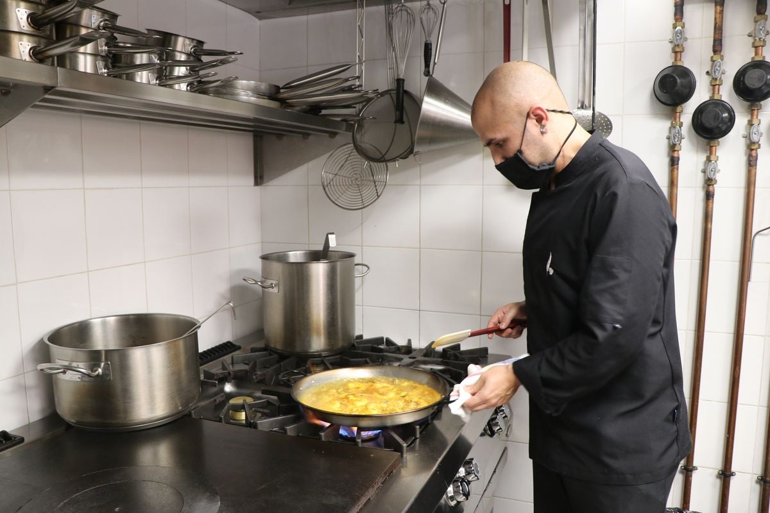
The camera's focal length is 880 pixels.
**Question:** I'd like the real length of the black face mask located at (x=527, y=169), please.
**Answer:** approximately 21 cm

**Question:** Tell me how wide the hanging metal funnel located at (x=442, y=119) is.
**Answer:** approximately 19 cm

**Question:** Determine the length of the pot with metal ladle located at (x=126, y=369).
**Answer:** approximately 45 cm

